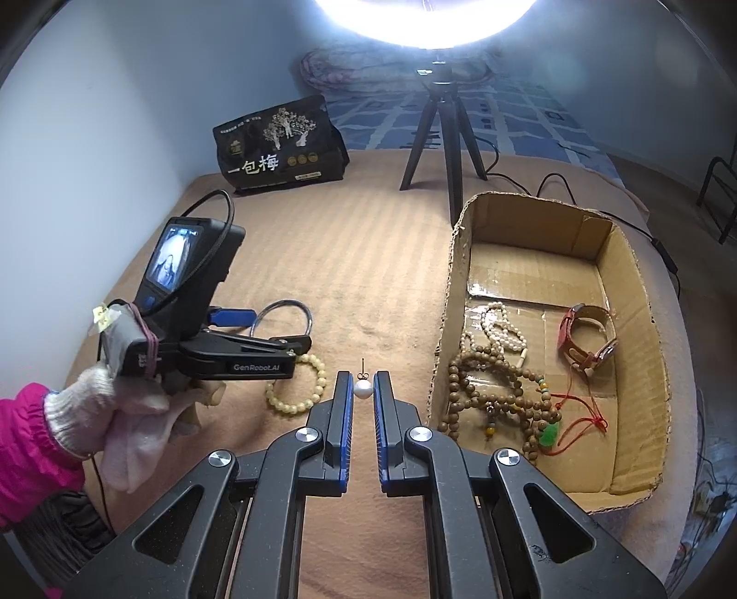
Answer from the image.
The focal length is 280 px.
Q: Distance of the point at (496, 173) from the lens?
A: Around 36.9 cm.
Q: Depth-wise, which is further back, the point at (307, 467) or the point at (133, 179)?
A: The point at (133, 179).
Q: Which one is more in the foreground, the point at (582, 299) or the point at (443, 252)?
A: The point at (582, 299).
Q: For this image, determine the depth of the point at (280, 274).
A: Around 33.4 cm.
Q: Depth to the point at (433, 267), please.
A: Around 28.9 cm.
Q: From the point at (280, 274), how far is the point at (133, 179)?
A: Around 52.1 cm.
